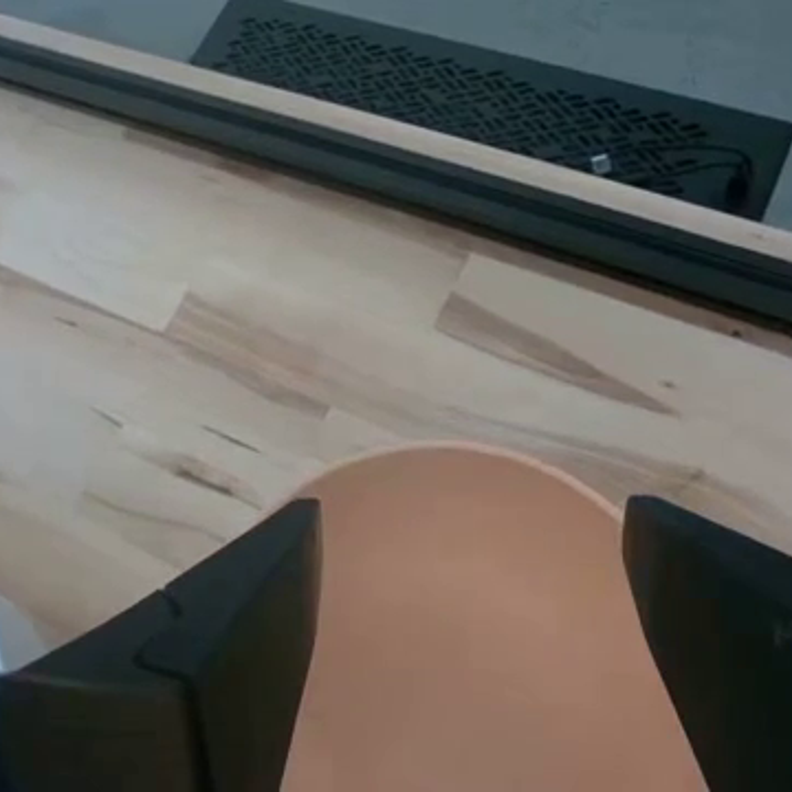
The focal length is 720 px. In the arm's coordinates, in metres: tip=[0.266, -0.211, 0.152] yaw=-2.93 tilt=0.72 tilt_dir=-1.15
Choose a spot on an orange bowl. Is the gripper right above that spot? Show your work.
Orange bowl: pixel (467, 595)
Going straight down, the gripper lands at: (511, 598)
Gap right in the image ≈ -0.016 m
Gap up in the image ≈ 0.001 m
Image right, in the arm's axes = (cos(yaw), sin(yaw)) = (cos(-2.93), sin(-2.93)) = (-0.978, -0.210)
Image up, in the arm's axes = (-sin(yaw), cos(yaw)) = (0.210, -0.978)
Move = gap right * image right + gap up * image up = -0.016 * (-0.978, -0.210) + 0.001 * (0.210, -0.978) = (0.016, 0.002) m
Target = tip + move = (0.266, -0.211) + (0.016, 0.002) = (0.282, -0.209) m
Length of the move = sqrt(0.016^2 + 0.002^2) = 0.016 m
Lined up (within 0.02 m)? 0.016 < 0.02, so yes
